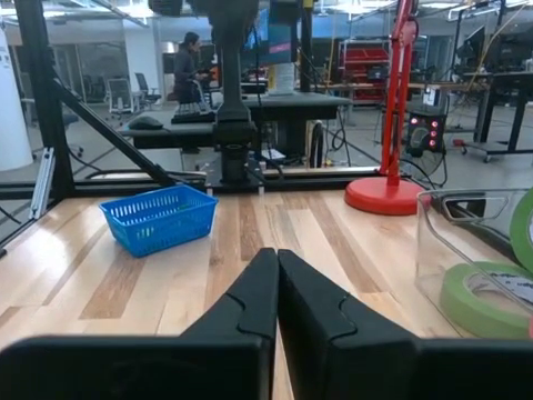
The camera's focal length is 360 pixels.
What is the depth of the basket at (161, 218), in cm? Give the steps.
Actual size: about 15.2 cm
Opposite edges: (113, 232), (214, 207)
Apparent size = sqrt((214 - 113)^2 + (232 - 207)^2) = 104 px
Distance = focal length * actual size / apparent size = 360 * 15.2 / 104 = 52.6 cm
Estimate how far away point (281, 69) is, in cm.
111.6
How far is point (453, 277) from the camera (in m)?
0.361
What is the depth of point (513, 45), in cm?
357.3
